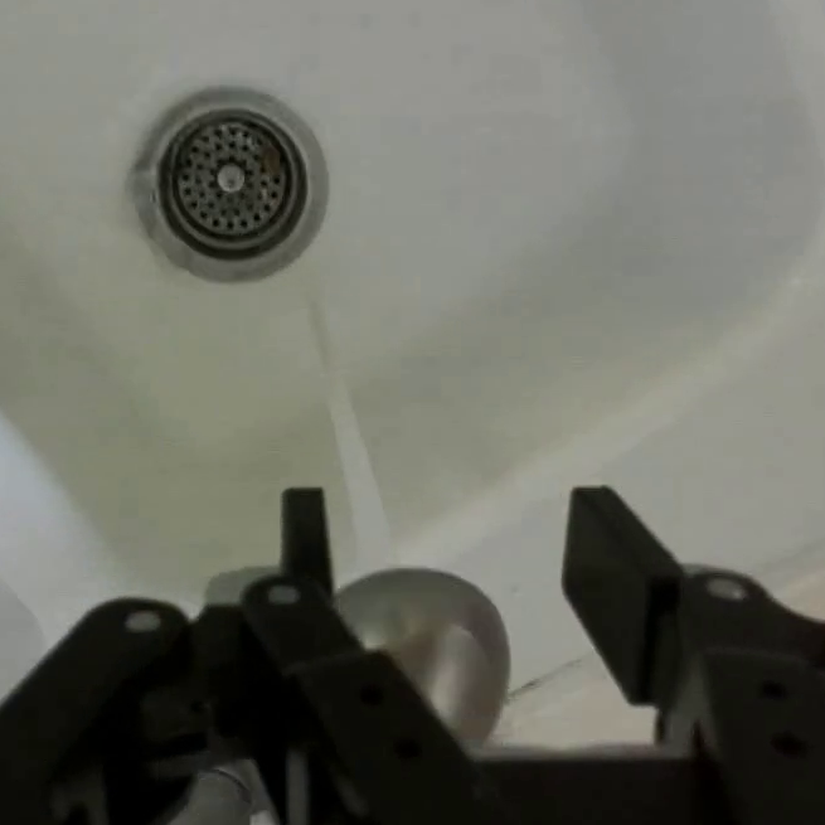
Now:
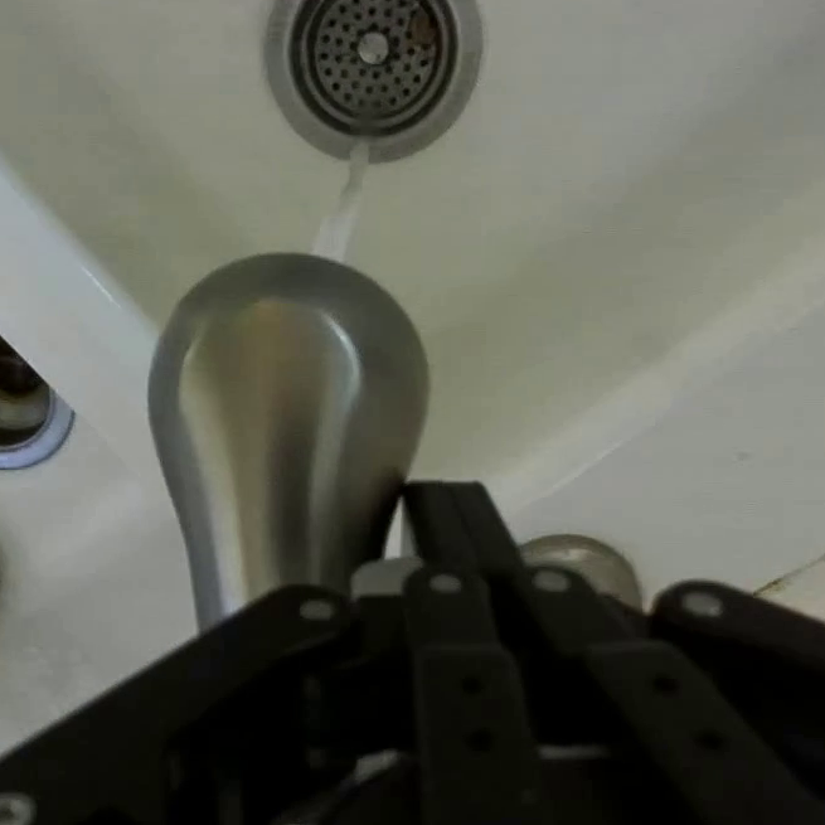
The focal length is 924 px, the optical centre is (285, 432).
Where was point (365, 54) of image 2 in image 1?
[225, 186]
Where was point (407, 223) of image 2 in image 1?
[248, 333]
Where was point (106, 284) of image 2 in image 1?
out of view
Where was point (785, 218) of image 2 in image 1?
[555, 397]
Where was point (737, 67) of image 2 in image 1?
[526, 237]
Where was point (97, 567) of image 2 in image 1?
out of view
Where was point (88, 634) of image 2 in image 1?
out of view
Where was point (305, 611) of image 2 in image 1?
on the gripper
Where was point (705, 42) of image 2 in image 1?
[503, 214]
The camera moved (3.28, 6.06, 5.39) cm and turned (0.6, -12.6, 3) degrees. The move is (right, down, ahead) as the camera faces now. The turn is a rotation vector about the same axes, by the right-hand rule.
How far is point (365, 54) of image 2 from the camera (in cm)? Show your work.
In image 1: (225, 186)
Lens distortion: small
Corrected for the turn = (225, 186) rotated by (-0.6, 12.6, -3) degrees = (417, 192)
Parallax in y = 192 - 54 = 138 px
Pixels from centre = 192 - 432 = -240 px
Depth = (focal length * move down - pixels from centre * move ahead) / parallax = (924 * 6.06 - (-240) * 5.39) / 138 = (5599.44 - (-1293.6)) / 138 = 6893.04 / 138 = 49.9 cm
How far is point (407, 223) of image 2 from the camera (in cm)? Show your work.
In image 1: (248, 333)
Lens distortion: small
Corrected for the turn = (248, 333) rotated by (-0.6, 12.6, -3) degrees = (448, 338)
Parallax in y = 338 - 223 = 115 px
Pixels from centre = 338 - 432 = -94 px
Depth = (focal length * move down - pixels from centre * move ahead) / parallax = (924 * 6.06 - (-94) * 5.39) / 115 = (5599.44 - (-506.66)) / 115 = 6106.1 / 115 = 53.1 cm
